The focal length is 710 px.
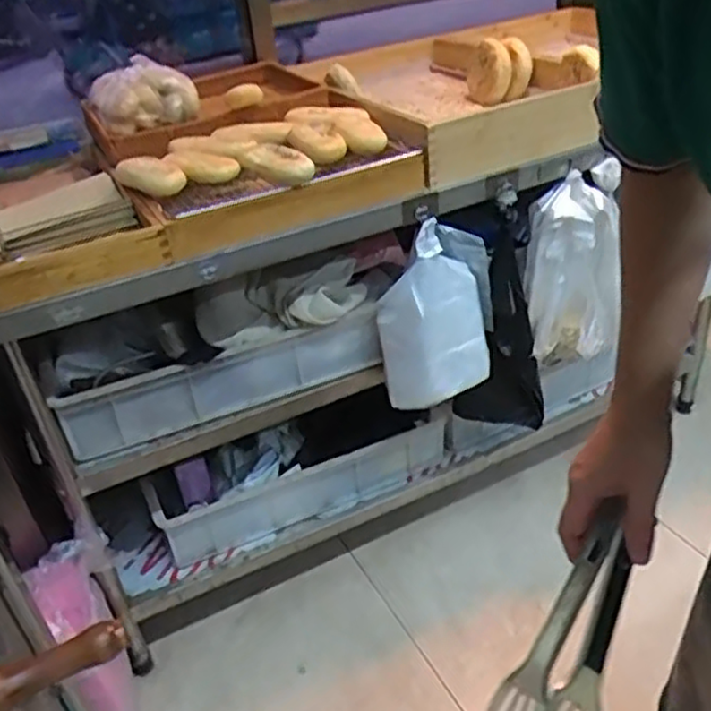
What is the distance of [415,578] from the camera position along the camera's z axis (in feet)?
4.88

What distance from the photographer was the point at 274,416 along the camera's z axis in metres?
1.22

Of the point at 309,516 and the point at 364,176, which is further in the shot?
the point at 309,516

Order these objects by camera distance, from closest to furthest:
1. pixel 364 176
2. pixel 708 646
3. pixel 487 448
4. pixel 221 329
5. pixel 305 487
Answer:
pixel 708 646, pixel 364 176, pixel 221 329, pixel 305 487, pixel 487 448

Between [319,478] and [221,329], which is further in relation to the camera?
[319,478]

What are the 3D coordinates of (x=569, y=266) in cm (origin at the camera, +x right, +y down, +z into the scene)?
(37.6, -15.6, 123.8)

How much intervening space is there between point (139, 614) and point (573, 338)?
0.94 meters

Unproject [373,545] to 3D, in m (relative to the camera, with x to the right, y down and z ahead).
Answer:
(0.040, 0.418, 1.552)

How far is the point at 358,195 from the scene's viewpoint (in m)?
1.04

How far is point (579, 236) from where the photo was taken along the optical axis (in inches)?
47.85

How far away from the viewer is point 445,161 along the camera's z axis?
107.5 cm

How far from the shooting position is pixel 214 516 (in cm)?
131.1

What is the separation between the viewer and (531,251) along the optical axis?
4.043ft

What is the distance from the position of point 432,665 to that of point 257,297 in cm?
76.5

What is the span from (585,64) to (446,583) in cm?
103.1

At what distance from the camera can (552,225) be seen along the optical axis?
1209 mm

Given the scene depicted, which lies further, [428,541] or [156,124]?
[428,541]

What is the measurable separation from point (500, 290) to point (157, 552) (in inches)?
32.31

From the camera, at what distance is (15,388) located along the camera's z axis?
1.00 meters

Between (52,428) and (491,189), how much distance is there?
775 millimetres

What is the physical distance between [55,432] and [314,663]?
2.185ft

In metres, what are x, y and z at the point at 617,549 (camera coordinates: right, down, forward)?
(0.193, 0.143, 0.520)

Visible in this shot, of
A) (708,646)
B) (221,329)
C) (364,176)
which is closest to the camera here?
(708,646)
